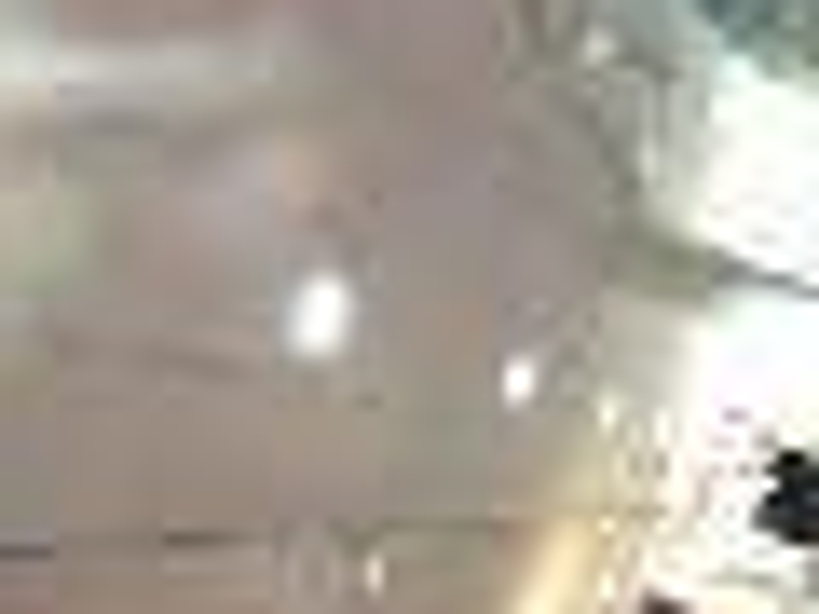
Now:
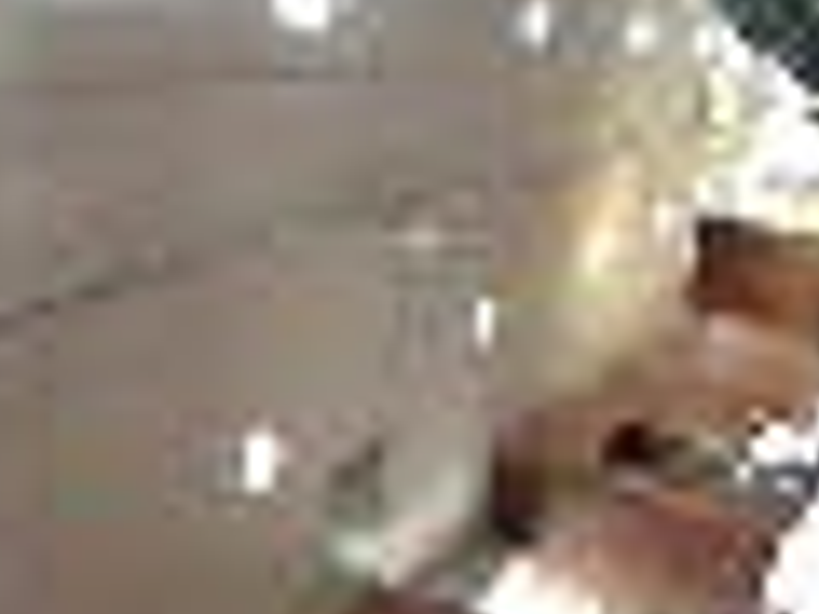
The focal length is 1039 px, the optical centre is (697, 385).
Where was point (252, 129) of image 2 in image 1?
[237, 426]
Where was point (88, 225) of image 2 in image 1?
[77, 482]
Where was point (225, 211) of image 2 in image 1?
[201, 501]
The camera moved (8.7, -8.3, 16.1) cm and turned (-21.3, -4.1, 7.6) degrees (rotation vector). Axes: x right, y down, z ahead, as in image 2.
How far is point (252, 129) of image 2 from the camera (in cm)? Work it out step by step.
Match in image 1: (237, 426)
Lens distortion: too large to triangulate
Depth by eye ~ 307.3 cm
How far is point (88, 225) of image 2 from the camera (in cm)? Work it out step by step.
Match in image 1: (77, 482)
Lens distortion: too large to triangulate
Depth by eye ~ 255.2 cm
